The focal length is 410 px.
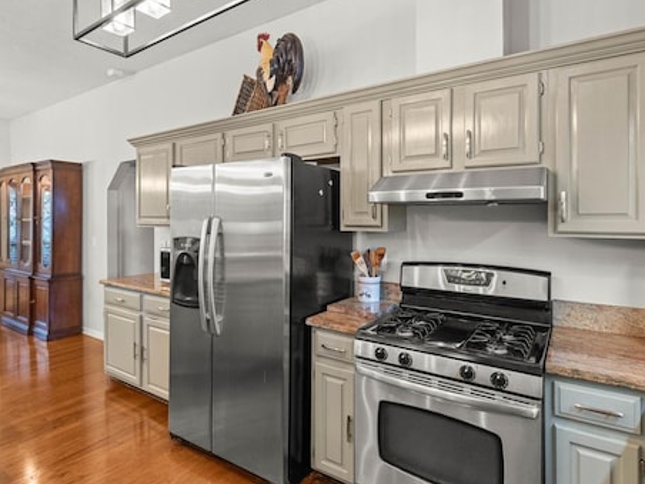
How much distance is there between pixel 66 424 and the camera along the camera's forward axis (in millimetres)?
2968

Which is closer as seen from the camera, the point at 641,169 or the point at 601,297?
the point at 641,169

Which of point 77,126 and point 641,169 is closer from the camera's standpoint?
point 641,169

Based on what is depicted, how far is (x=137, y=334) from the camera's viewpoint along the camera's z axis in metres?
3.30

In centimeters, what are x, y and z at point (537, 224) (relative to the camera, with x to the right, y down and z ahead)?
(115, -10, 228)

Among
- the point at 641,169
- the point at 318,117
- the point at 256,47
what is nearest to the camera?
the point at 641,169

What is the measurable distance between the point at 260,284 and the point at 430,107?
1.34 meters

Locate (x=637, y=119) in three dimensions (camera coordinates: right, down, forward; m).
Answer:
(1.31, -0.51, 1.77)

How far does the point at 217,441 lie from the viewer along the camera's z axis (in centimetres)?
252

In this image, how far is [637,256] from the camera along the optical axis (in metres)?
2.07

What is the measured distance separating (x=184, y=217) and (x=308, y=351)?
116cm

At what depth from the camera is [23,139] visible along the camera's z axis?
20.3 feet

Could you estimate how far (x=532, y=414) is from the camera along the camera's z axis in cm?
165

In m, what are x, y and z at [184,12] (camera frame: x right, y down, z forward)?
(-1.06, -1.77, 3.10)

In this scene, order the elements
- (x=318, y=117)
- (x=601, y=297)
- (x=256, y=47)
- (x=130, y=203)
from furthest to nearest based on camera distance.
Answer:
(x=130, y=203) > (x=256, y=47) > (x=318, y=117) > (x=601, y=297)

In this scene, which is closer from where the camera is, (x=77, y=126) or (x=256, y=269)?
(x=256, y=269)

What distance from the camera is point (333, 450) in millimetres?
2269

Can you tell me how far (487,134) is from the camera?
82.6 inches

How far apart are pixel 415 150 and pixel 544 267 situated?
3.06 ft

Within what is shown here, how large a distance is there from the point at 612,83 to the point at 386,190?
107 cm

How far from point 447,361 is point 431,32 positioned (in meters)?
1.78

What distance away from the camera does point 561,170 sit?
1.93m

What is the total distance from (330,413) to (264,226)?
1.07 meters
